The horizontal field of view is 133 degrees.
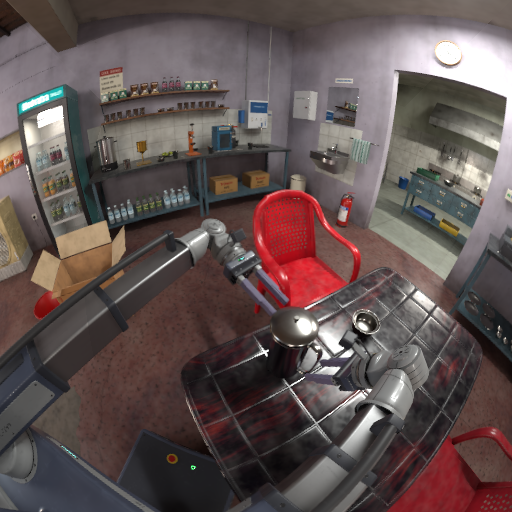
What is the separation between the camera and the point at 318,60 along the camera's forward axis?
7.329 feet

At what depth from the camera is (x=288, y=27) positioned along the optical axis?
209.0 centimetres

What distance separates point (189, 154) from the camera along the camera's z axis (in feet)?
8.01

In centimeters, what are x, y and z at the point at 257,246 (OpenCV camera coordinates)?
(0.8, -5.0, 115.4)

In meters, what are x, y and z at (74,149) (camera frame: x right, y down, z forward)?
(-1.906, -1.118, 1.565)

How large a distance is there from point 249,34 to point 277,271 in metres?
3.50

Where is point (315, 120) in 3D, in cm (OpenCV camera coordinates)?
(89.7, -204.3, 280.9)

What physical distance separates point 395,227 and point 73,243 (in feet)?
12.92

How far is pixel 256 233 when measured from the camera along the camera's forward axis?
46.41 inches

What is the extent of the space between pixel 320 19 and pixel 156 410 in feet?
14.59

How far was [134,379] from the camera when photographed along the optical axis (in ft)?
3.62

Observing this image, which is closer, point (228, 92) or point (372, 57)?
point (372, 57)

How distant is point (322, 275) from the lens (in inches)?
52.42

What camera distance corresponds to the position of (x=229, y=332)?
147.1cm

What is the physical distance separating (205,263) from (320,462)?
201.1 centimetres

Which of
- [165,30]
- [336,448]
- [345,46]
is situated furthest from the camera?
[345,46]

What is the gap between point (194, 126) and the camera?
2631 mm

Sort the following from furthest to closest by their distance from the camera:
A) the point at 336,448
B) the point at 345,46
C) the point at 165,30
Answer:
the point at 345,46
the point at 165,30
the point at 336,448

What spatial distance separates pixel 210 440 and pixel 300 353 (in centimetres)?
31.5

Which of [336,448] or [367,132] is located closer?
[336,448]

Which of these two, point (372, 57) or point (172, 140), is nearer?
point (372, 57)

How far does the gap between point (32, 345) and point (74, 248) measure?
160.1 centimetres

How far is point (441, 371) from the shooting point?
49.4 centimetres
